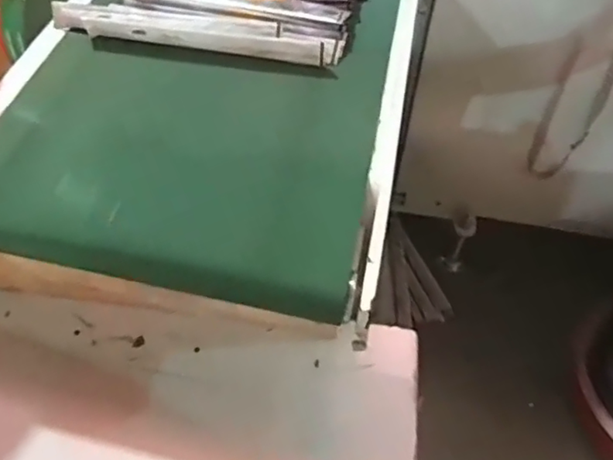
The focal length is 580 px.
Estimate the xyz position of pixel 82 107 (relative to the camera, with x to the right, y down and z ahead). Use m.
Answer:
(-0.238, -0.130, 0.594)

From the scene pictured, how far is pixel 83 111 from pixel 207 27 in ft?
0.545

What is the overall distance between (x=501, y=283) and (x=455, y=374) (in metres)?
0.222

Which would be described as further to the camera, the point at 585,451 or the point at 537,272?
the point at 537,272

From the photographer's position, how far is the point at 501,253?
4.020 ft

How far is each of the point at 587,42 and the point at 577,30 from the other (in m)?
0.022

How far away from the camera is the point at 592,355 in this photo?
1001 millimetres

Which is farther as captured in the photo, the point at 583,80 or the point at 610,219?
the point at 610,219

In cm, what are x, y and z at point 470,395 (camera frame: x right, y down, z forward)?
(29.1, 29.3, 109.0)

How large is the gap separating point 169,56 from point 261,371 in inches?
13.78

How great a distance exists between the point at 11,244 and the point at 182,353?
0.639 ft

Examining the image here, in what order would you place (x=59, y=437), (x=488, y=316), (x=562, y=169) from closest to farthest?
1. (x=59, y=437)
2. (x=562, y=169)
3. (x=488, y=316)

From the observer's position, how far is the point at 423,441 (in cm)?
103.1

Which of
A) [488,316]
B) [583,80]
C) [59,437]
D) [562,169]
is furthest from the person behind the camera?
[488,316]

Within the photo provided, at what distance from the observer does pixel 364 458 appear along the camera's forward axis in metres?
0.534

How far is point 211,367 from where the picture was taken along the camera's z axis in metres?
0.580

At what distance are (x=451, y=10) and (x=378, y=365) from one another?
542 millimetres

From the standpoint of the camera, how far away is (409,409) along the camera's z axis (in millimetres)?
556

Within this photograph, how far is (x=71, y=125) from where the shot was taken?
58.4cm

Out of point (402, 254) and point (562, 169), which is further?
point (402, 254)

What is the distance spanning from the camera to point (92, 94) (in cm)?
60.3

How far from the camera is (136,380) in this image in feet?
1.858

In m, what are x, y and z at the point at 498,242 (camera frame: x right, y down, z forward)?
(0.387, 0.024, 1.227)
